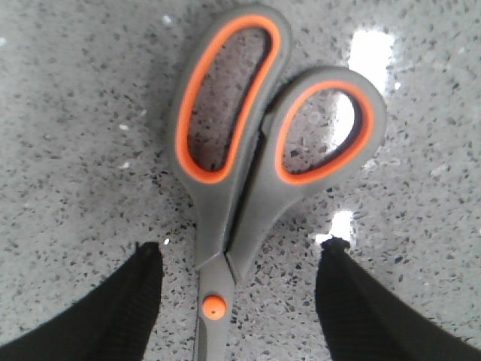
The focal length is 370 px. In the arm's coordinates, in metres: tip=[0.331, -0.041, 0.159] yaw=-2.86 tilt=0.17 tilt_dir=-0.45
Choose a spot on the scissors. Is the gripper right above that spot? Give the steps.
Scissors: at (239, 198)
Where the gripper would land: (249, 225)
Error right in the image ≈ -0.005 m
Error up in the image ≈ 0.010 m
Image right, in the arm's axes = (cos(yaw), sin(yaw)) = (cos(-2.86), sin(-2.86)) = (-0.961, -0.278)
Image up, in the arm's axes = (-sin(yaw), cos(yaw)) = (0.278, -0.961)
Move = error right × image right + error up × image up = -0.005 × (-0.961, -0.278) + 0.010 × (0.278, -0.961) = (0.008, -0.008) m
Goal = tip + move = (0.331, -0.041) + (0.008, -0.008) = (0.339, -0.049) m
Distance to move = √(0.008² + (-0.008)²) = 0.011 m
Lined up (within 0.02 m)? 0.011 < 0.02, so yes
